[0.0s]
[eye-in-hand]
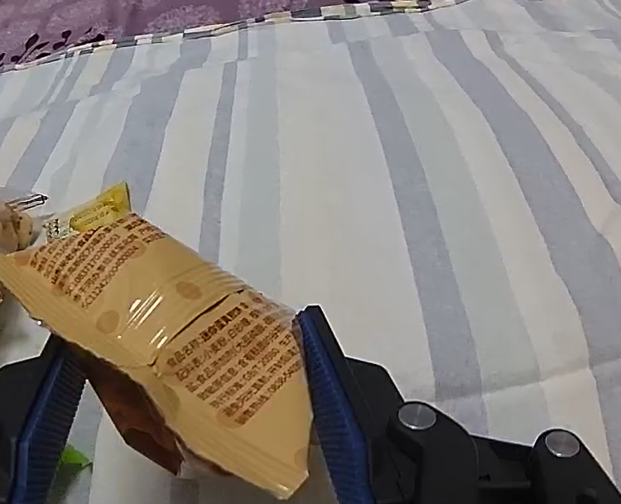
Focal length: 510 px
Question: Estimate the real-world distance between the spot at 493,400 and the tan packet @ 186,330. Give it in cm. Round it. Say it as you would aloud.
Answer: thirteen centimetres

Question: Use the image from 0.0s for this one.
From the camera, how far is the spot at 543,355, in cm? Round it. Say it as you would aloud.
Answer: eighteen centimetres

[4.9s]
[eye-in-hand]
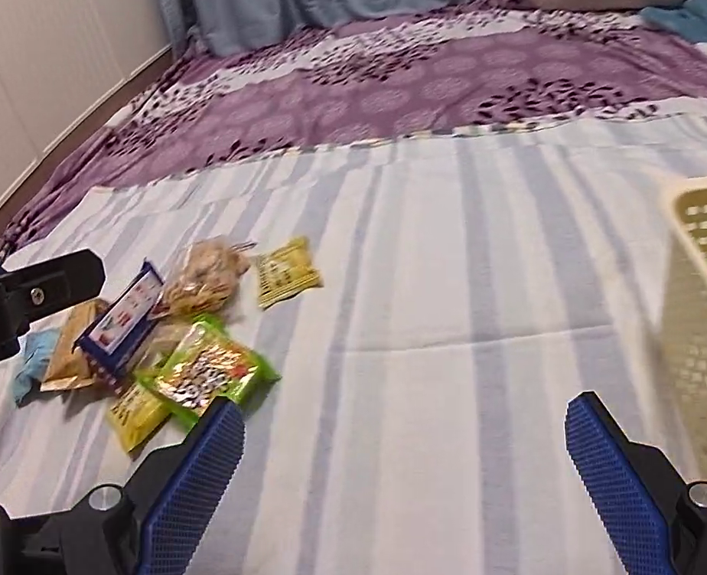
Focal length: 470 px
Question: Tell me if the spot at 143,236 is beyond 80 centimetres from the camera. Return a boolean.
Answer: false

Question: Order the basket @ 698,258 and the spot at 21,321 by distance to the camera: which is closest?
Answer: the spot at 21,321

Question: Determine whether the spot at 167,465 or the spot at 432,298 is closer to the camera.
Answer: the spot at 167,465

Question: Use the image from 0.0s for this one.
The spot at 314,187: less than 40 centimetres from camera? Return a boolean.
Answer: true

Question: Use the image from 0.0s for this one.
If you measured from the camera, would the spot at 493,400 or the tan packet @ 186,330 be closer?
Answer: the tan packet @ 186,330

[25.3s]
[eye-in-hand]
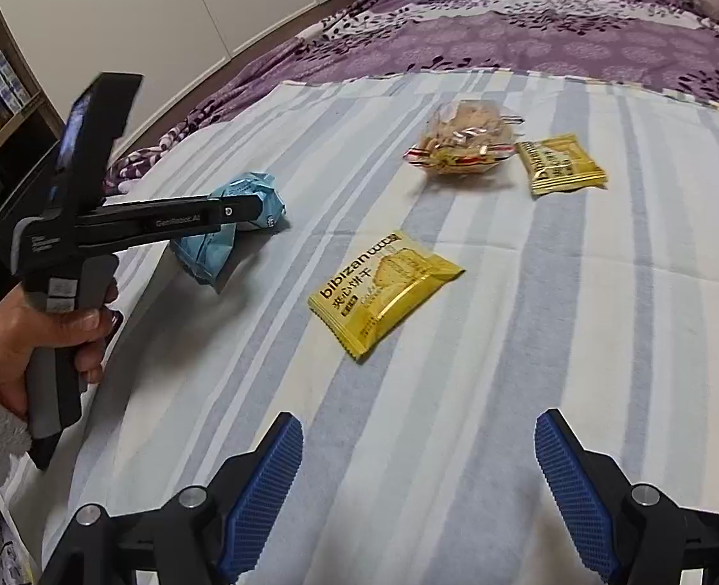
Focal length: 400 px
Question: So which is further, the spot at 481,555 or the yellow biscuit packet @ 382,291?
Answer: the yellow biscuit packet @ 382,291

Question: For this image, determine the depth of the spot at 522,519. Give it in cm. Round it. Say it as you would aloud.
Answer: thirteen centimetres

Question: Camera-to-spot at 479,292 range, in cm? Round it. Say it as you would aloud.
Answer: twenty-one centimetres

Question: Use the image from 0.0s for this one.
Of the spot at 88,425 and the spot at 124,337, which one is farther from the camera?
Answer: the spot at 88,425

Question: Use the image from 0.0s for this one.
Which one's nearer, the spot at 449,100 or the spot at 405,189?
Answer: the spot at 405,189

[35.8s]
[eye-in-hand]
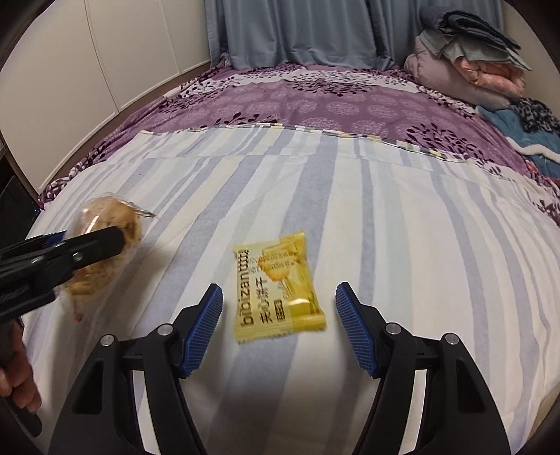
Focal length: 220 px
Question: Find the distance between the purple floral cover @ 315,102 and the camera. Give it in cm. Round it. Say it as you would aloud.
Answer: fifty-four centimetres

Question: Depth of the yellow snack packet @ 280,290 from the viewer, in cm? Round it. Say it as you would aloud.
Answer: twelve centimetres

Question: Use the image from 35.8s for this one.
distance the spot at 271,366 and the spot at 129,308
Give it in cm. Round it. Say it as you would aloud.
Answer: twelve centimetres

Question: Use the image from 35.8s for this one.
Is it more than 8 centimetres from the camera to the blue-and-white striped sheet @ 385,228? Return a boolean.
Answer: true

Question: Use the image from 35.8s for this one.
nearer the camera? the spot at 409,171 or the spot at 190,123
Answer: the spot at 409,171

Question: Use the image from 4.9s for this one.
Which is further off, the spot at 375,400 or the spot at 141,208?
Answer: the spot at 141,208

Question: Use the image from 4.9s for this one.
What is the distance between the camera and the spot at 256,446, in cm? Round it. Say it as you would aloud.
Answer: twenty-eight centimetres

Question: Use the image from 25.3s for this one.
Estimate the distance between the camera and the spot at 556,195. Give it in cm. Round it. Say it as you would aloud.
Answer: twenty-three centimetres

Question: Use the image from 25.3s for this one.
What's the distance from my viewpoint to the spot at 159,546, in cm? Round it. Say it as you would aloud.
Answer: six centimetres

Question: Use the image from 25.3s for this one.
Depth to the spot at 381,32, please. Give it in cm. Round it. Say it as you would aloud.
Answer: ninety centimetres

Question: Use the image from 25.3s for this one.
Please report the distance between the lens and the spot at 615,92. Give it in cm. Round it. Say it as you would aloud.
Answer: forty-three centimetres

